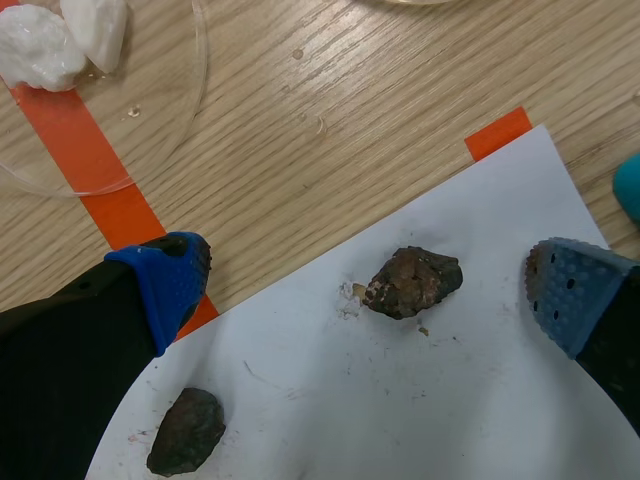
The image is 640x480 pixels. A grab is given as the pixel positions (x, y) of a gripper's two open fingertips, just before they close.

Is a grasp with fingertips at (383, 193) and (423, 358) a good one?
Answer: Yes

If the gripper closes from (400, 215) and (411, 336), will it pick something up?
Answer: Yes

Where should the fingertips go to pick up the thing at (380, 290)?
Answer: [[383, 214], [433, 336]]

